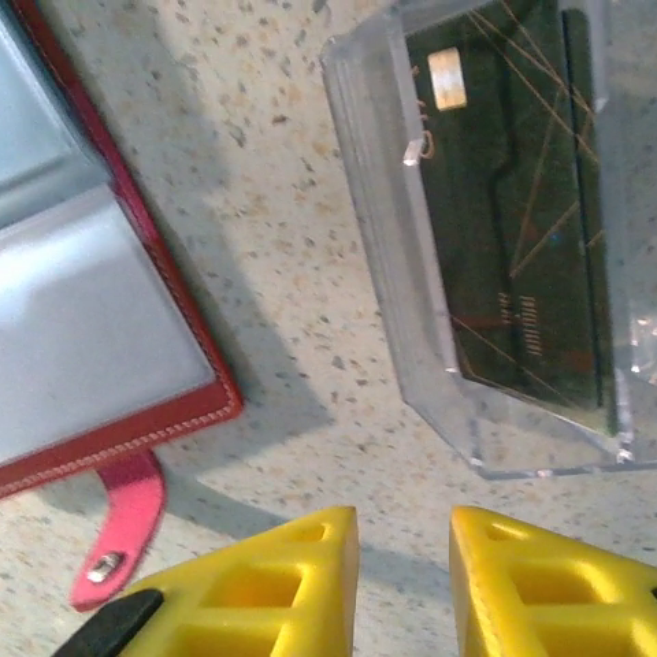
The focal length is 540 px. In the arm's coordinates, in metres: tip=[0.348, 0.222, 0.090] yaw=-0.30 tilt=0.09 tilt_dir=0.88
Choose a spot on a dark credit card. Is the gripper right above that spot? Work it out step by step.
Dark credit card: pixel (518, 205)
Spot straight below the gripper: (393, 355)
Offset right in the image ~ 0.025 m
Offset up in the image ~ 0.050 m
Image right, in the arm's axes = (cos(yaw), sin(yaw)) = (cos(-0.30), sin(-0.30)) = (0.955, -0.296)
Image up, in the arm's axes = (-sin(yaw), cos(yaw)) = (0.296, 0.955)
Move = offset right * image right + offset up * image up = 0.025 * (0.955, -0.296) + 0.050 * (0.296, 0.955) = (0.039, 0.040) m
Target = tip + move = (0.348, 0.222) + (0.039, 0.040) = (0.387, 0.262) m
Length of the move = sqrt(0.039**2 + 0.040**2) = 0.056 m
Lined up (within 0.02 m)? 0.056 >= 0.02, so no
